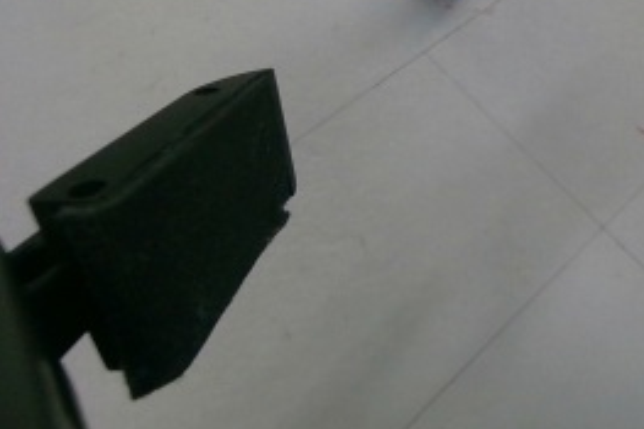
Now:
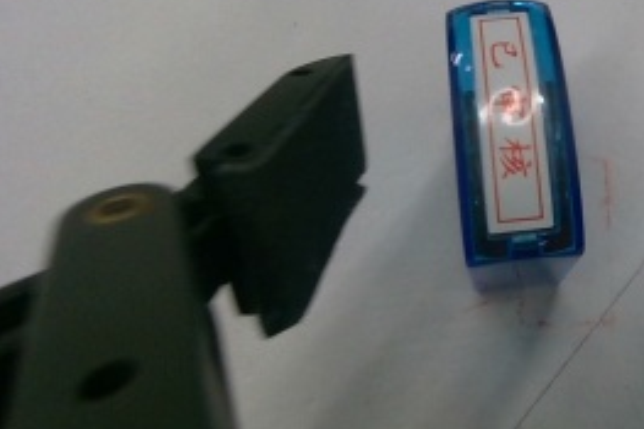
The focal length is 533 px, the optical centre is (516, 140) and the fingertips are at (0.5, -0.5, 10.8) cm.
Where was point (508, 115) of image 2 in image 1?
out of view
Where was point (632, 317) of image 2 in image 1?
[504, 11]
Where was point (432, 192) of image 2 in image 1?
out of view
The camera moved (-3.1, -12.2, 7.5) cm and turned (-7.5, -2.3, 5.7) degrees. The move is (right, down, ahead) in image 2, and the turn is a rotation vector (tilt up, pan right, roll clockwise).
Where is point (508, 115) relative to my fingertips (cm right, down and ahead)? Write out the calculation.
In image 1: out of view, so can't triangulate
Depth by eye ≈ 8.8 cm
Right of the camera = (x − centre x) × depth / focal length = (508 − 516) × 8.8 / 533 = -0.1 cm
Down from the camera = (y − centre y) × depth / focal length = (115 − 140) × 8.8 / 533 = -0.4 cm
From the fingertips = (right, down, depth) − fingertips = (-0.1, -0.4, 8.8) − (0.5, -0.5, 10.8) = (-0.6, 0.1, -2.0) cm
Would closing now pinch that exact spot? yes
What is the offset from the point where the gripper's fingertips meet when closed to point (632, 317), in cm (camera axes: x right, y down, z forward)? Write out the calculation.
In image 1: (504, 11)
Lens distortion: small
Corrected for the turn = (504, 11) rotated by (7.5, 2.3, -5.7) degrees = (508, -65)
Parallax in y = -65 − 317 = -382 px
Pixels from centre = -65 − 140 = -205 px
Depth = (focal length × move down − pixels from centre × move ahead) / parallax = (533 × (-12.2) − (-205) × 7.5) / (-382) = (-6502.6 − (-1537.5)) / (-382) = -4965.1 / (-382) = 13.0 cm
Right of the camera = (x − centre x) × depth / focal length = (632 − 516) × 13.0 / 533 = 2.8 cm
Down from the camera = (y − centre y) × depth / focal length = (317 − 140) × 13.0 / 533 = 4.3 cm
From the fingertips = (right, down, depth) − fingertips = (2.8, 4.3, 13.0) − (0.5, -0.5, 10.8) = (2.3, 4.8, 2.2) cm
Would closing now pinch that exact spot? no
